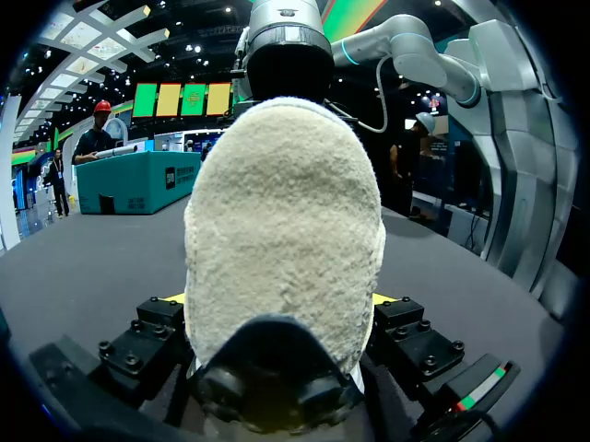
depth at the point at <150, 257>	7.6in.
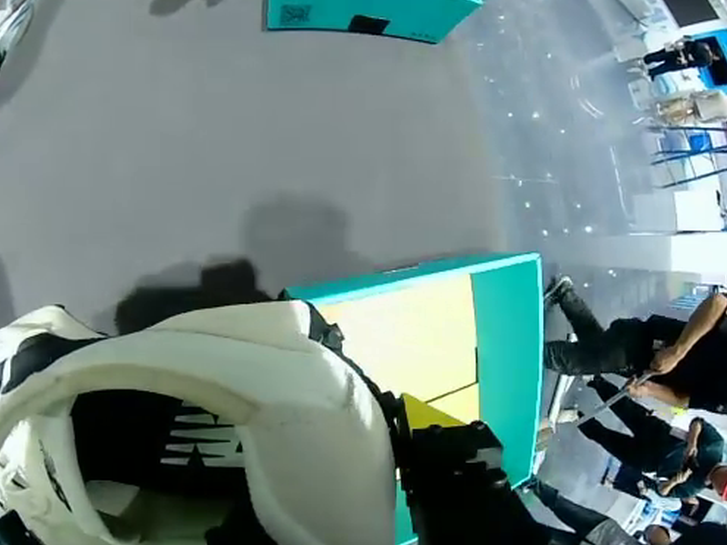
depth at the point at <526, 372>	15.0in.
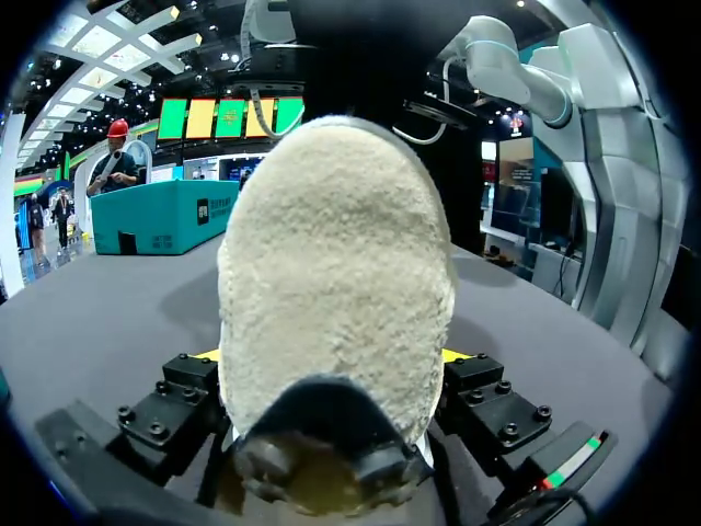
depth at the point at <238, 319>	2.0in.
